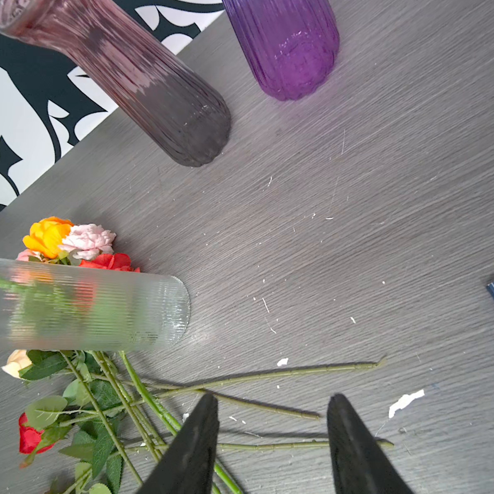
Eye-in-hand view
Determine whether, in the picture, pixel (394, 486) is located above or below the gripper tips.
Below.
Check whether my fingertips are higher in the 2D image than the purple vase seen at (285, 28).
Nope.
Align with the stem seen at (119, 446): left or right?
left
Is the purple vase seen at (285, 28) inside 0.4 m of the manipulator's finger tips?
Yep.
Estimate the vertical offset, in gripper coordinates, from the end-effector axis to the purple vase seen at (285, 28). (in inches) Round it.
up by 6
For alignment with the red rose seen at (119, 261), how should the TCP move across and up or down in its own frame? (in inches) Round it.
left by 8, down by 4
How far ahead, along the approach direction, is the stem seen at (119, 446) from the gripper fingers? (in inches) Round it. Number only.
5
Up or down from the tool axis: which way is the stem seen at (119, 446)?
down
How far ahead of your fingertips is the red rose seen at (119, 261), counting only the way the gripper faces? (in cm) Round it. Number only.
28
